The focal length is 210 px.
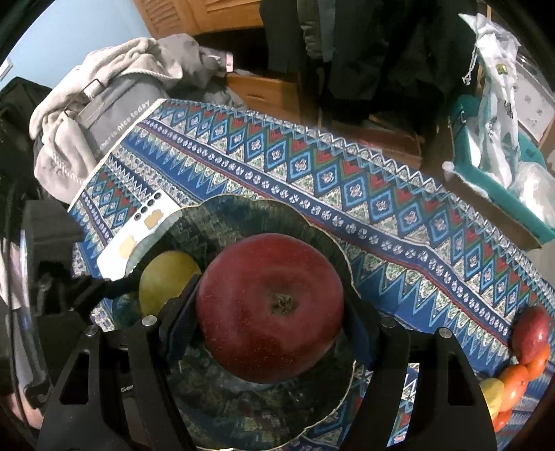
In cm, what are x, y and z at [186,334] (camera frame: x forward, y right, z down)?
(7.8, -3.5, 4.7)

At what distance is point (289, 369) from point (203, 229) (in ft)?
0.696

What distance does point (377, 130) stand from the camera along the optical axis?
0.551 metres

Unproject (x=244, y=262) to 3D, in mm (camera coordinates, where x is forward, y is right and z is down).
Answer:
(81, -9, 14)

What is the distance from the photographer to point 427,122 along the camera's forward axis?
16.66 inches

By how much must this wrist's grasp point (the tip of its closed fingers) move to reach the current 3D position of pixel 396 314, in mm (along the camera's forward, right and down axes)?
(18, 109, 41)

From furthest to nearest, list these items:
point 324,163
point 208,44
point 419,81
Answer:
point 208,44 → point 419,81 → point 324,163

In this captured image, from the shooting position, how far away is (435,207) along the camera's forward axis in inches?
6.96

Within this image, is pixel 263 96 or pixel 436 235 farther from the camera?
pixel 263 96

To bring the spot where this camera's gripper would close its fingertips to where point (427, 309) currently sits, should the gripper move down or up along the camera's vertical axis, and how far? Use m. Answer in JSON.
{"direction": "down", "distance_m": 0.042}

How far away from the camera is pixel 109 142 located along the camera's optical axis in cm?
36.3

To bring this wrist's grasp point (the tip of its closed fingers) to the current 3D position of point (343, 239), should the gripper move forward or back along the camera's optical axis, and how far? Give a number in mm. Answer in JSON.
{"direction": "forward", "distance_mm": 81}

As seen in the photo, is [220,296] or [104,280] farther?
[104,280]

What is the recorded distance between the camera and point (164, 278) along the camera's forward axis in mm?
177

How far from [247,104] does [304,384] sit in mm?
885

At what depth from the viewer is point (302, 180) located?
0.809ft

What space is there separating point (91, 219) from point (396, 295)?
0.471 metres

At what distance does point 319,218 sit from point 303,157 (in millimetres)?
81

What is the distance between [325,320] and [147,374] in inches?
2.61

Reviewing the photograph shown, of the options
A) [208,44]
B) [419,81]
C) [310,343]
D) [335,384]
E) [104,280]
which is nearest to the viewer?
[310,343]

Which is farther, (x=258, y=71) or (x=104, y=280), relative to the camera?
(x=258, y=71)

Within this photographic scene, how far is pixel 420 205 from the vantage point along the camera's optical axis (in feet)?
0.629

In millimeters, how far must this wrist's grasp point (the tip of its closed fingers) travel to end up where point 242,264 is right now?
54

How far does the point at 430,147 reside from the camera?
16.33 inches

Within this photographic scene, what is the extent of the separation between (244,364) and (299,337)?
24 mm

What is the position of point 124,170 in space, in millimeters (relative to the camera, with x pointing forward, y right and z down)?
(329, -273, -101)

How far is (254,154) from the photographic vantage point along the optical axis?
0.275 meters
